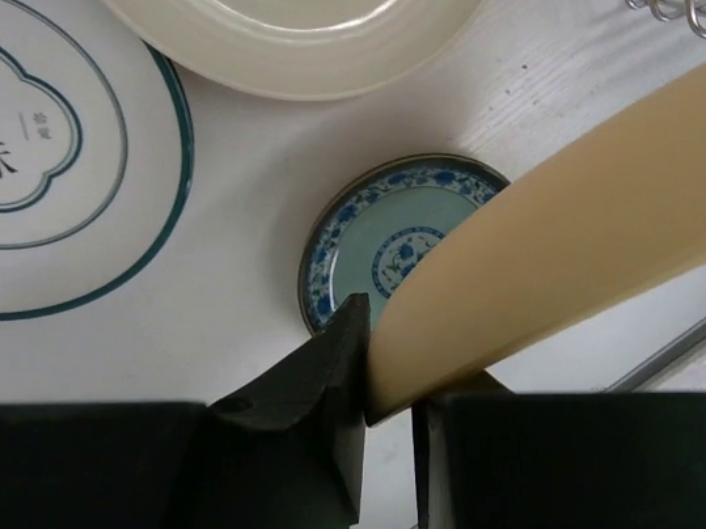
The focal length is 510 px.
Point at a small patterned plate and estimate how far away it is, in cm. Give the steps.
Position in the image: (392, 214)
Opposite edges: (302, 313), (455, 156)
Size in pixels = √((455 - 302)² + (313 - 156)²) = 219 px
Physical size ≈ 12.4 cm
Depth = focal length × physical size / size in pixels = 510 × 12.4 / 219 = 28.9 cm
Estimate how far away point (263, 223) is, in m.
0.289
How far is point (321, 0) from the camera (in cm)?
24.3
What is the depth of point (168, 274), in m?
0.286
